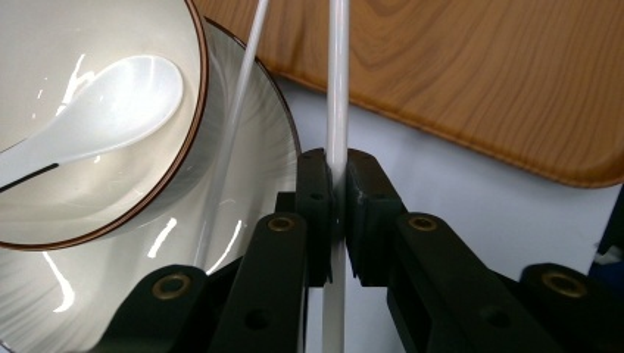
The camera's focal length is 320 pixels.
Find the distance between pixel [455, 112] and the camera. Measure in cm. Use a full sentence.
In this image, the depth of pixel [455, 112] is roughly 16.3 cm.
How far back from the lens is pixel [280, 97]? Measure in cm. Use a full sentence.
The z-distance from the camera to pixel [280, 97] is 14.2 cm.
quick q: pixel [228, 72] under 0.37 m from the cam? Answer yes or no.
yes
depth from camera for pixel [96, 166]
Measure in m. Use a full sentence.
Along the camera's viewing axis, pixel [96, 166] is 0.162 m out.
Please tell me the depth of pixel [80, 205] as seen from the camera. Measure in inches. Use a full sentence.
Seen from the camera, pixel [80, 205] lies at a depth of 5.8 in.
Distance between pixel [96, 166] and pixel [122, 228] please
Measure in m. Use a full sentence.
Between pixel [96, 166] and pixel [122, 228], the distance is 0.076 m.
